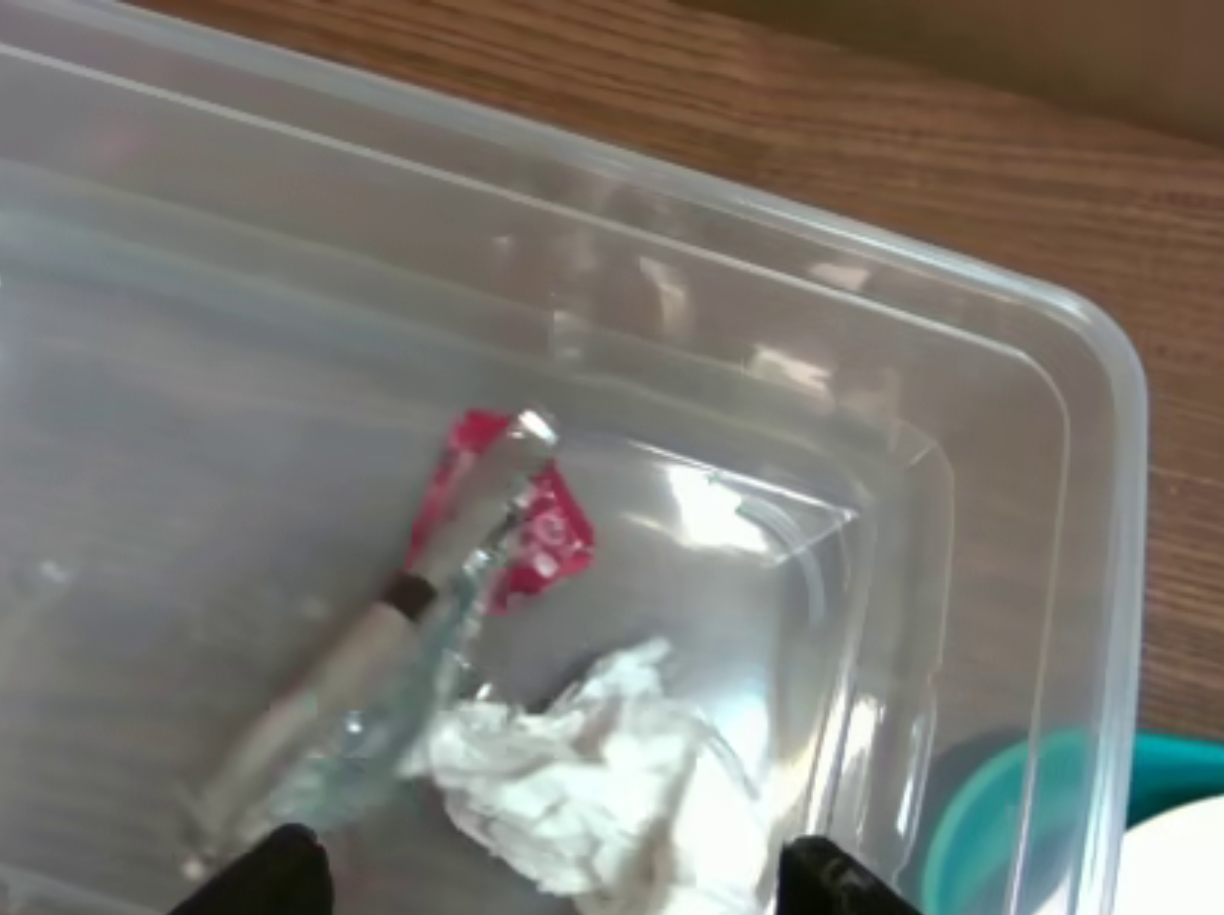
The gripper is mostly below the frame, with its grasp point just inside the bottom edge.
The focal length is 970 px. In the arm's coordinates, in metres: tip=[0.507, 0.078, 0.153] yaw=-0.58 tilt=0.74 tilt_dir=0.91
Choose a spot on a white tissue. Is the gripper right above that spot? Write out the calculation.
White tissue: pixel (600, 815)
Where the gripper would land: (511, 842)
Gap right in the image ≈ 0.019 m
Gap up in the image ≈ 0.005 m
Image right, in the arm's axes = (cos(yaw), sin(yaw)) = (cos(-0.58), sin(-0.58)) = (0.836, -0.548)
Image up, in the arm's axes = (-sin(yaw), cos(yaw)) = (0.548, 0.836)
Move = gap right × image right + gap up × image up = 0.019 × (0.836, -0.548) + 0.005 × (0.548, 0.836) = (0.019, -0.006) m
New position = tip + move = (0.507, 0.078) + (0.019, -0.006) = (0.526, 0.072) m
Length of the move = √(0.019² + (-0.006)²) = 0.01992 m
Lined up (within 0.02 m)? 0.01992 < 0.02, so yes
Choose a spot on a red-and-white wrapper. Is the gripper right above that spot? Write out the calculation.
Red-and-white wrapper: pixel (552, 537)
Where the gripper would land: (511, 842)
Gap right in the image ≈ 0.008 m
Gap up in the image ≈ 0.072 m
Image right, in the arm's axes = (cos(yaw), sin(yaw)) = (cos(-0.58), sin(-0.58)) = (0.836, -0.548)
Image up, in the arm's axes = (-sin(yaw), cos(yaw)) = (0.548, 0.836)
Move = gap right × image right + gap up × image up = 0.008 × (0.836, -0.548) + 0.072 × (0.548, 0.836) = (0.046, 0.056) m
New position = tip + move = (0.507, 0.078) + (0.046, 0.056) = (0.553, 0.134) m
Length of the move = √(0.046² + 0.056²) = 0.072 m
Lined up (within 0.02 m)? 0.072 ≥ 0.02, so no
